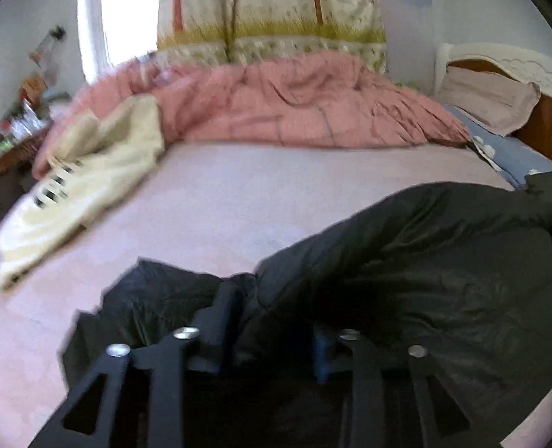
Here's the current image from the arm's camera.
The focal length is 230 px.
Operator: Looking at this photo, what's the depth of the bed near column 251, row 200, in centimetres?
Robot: 34.1 centimetres
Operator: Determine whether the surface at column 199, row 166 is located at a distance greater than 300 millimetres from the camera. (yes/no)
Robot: Yes
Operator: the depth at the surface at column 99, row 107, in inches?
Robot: 16.8 inches
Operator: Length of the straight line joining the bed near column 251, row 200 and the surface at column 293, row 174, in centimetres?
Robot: 10.4 centimetres
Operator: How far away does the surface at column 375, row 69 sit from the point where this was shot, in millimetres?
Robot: 985 millimetres
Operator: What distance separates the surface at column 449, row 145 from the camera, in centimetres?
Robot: 51.2 centimetres
